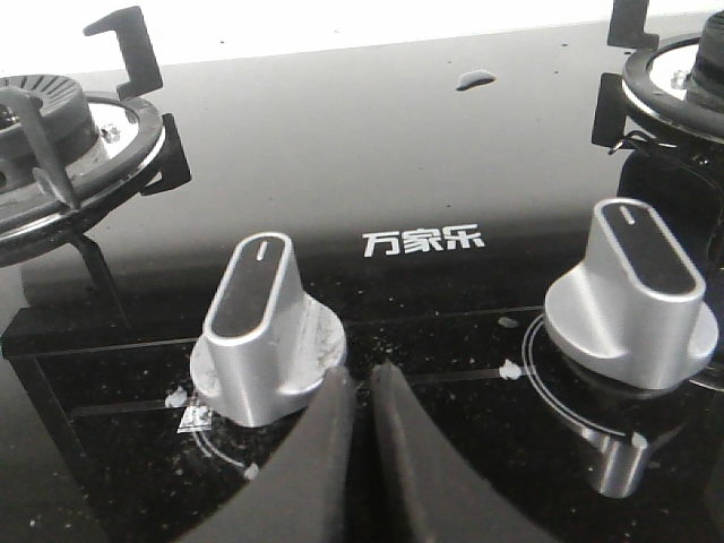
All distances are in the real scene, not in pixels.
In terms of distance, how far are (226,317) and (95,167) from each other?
19.2 centimetres

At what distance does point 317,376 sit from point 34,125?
0.598 ft

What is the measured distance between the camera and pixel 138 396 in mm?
177

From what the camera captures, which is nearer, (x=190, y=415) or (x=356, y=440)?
(x=356, y=440)

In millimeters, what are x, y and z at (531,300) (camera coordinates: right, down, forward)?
(59, 18, 195)

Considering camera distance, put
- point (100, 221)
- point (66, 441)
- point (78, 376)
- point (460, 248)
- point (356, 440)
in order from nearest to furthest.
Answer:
point (356, 440) → point (66, 441) → point (78, 376) → point (460, 248) → point (100, 221)

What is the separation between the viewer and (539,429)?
0.153m

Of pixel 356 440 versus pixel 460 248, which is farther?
pixel 460 248

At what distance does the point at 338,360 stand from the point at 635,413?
8.2 cm

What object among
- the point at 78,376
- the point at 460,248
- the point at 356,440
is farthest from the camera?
the point at 460,248

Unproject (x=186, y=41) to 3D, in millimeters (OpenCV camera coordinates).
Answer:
(-166, -196, 530)

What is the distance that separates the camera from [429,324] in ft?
0.625

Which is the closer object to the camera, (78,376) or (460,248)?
(78,376)

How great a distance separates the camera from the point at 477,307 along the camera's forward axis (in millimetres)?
195

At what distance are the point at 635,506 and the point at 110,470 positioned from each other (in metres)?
0.136

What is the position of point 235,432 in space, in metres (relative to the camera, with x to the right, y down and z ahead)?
(-0.037, 0.053, 0.162)

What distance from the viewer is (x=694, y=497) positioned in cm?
13.3

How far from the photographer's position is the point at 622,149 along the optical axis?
275 mm

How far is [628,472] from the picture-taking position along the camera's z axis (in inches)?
5.53

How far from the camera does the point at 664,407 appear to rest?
15.4 centimetres

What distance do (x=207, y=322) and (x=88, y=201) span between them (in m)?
0.171

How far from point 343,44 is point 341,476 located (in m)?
0.509

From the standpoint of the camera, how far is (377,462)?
0.292 feet
